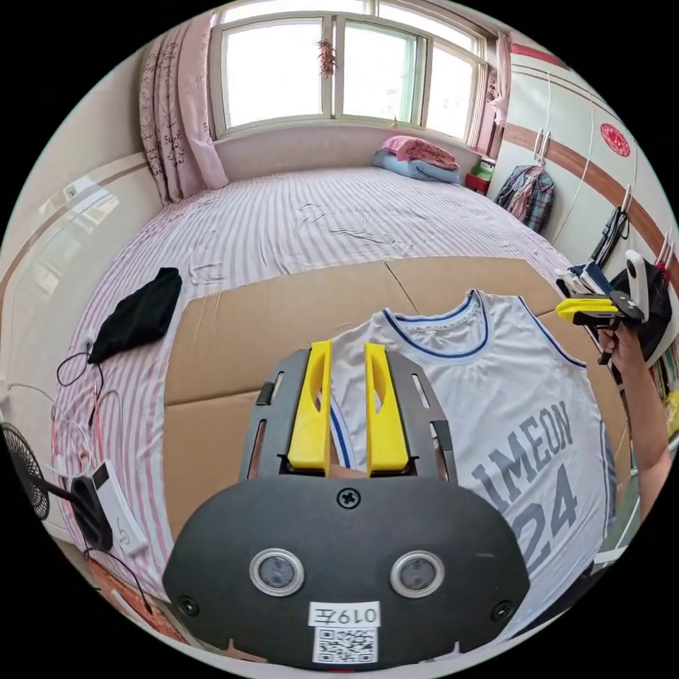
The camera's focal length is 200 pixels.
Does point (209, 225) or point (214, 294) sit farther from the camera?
Point (209, 225)
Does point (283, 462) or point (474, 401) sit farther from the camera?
Point (474, 401)
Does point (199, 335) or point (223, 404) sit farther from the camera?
Point (199, 335)
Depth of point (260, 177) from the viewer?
104.8 cm
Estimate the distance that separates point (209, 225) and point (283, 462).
90.0 cm
